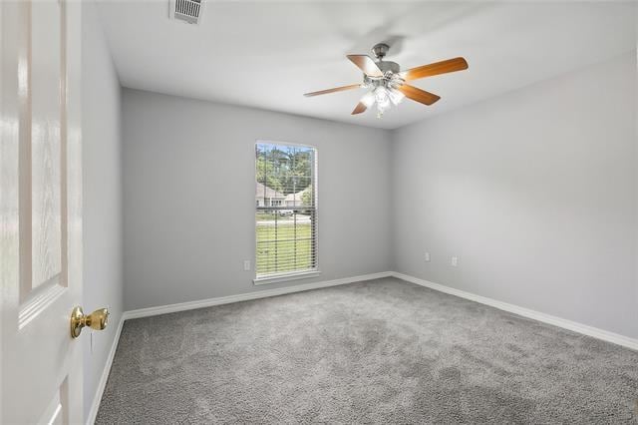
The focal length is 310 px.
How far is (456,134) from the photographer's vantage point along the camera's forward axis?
411cm

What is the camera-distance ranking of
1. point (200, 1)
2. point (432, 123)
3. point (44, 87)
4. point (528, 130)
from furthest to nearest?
point (432, 123)
point (528, 130)
point (200, 1)
point (44, 87)

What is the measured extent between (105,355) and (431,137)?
4396mm

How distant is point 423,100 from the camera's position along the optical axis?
267 cm

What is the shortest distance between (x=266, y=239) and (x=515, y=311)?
3041mm

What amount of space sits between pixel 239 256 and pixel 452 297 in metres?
2.74

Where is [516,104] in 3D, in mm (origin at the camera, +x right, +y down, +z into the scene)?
(2163, -1183, 3396)

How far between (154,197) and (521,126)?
4090 mm

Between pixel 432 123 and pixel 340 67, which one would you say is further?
pixel 432 123

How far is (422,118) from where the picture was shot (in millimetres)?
4504

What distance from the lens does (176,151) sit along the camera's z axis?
353cm

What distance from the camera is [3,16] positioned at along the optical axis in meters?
0.41

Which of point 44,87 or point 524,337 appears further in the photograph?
point 524,337

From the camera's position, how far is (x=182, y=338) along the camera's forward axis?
110 inches

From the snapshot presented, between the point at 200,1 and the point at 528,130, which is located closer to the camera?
the point at 200,1

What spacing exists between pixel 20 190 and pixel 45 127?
165 millimetres

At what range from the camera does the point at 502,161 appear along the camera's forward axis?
3.56m

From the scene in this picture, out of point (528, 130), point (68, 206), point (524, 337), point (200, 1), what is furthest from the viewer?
point (528, 130)

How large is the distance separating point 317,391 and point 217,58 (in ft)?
8.88

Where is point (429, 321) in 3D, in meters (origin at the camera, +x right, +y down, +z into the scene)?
(1.12, 1.11, 3.17)

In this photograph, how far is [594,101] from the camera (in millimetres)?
2828

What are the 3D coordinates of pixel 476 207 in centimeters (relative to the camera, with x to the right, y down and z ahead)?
(196, -7, 387)

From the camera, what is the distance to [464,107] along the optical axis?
3979 mm
